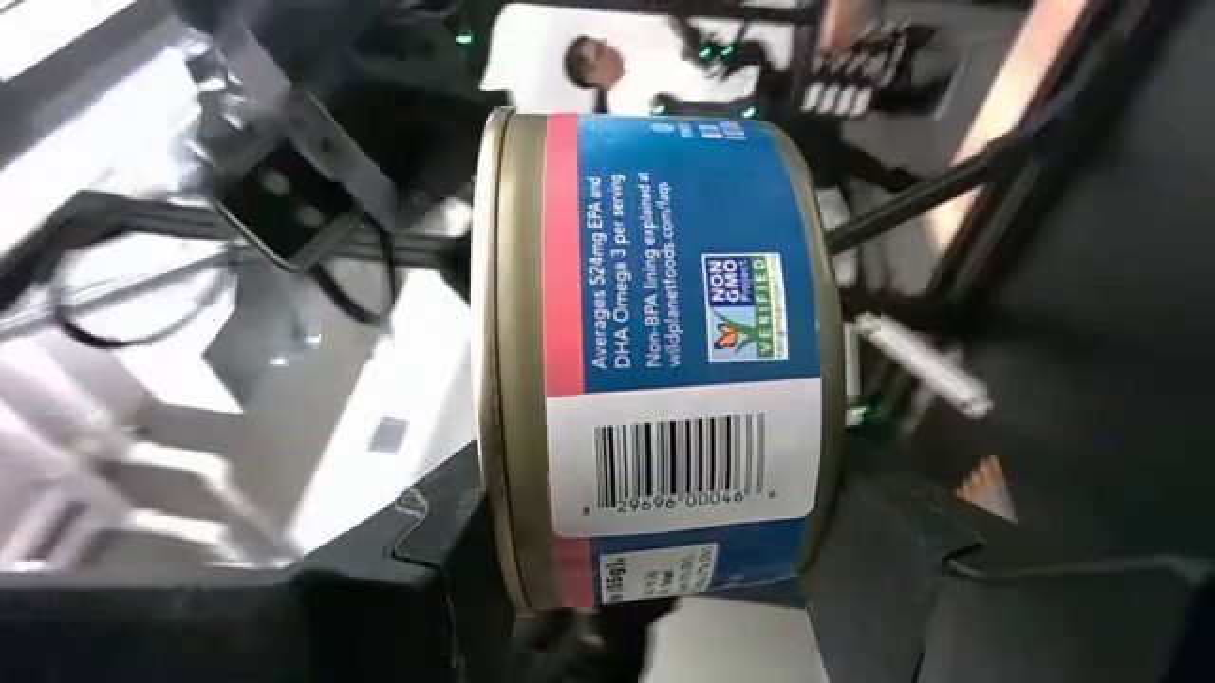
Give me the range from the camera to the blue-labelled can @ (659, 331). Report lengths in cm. 7.6 cm
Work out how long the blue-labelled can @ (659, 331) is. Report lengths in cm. 7.0 cm
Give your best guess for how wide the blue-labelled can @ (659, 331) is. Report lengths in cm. 4.7 cm
